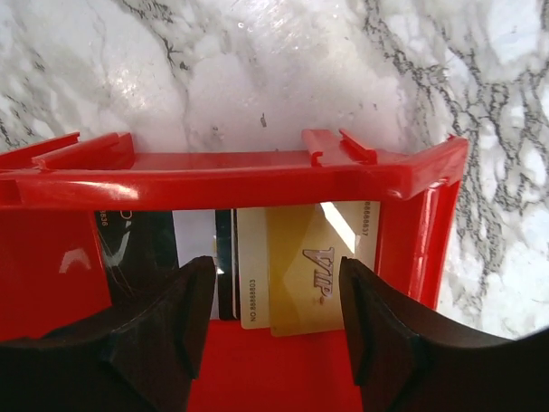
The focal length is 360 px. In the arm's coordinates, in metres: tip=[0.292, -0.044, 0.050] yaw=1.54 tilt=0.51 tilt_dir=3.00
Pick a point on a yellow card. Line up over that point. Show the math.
Yellow card: at (310, 237)
Spot straight below the gripper: (274, 235)
Error right in the image ≈ 0.018 m
Error up in the image ≈ -0.002 m
Image right, in the arm's axes = (cos(yaw), sin(yaw)) = (cos(1.54), sin(1.54)) = (0.031, 1.000)
Image up, in the arm's axes = (-sin(yaw), cos(yaw)) = (-1.000, 0.031)
Move = error right * image right + error up * image up = 0.018 * (0.031, 1.000) + (-0.002) * (-1.000, 0.031) = (0.003, 0.018) m
Target = tip + move = (0.292, -0.044) + (0.003, 0.018) = (0.295, -0.026) m
Length of the move = sqrt(0.003^2 + 0.018^2) = 0.018 m
Lined up to begin with (within 0.02 m)? 0.018 < 0.02, so yes
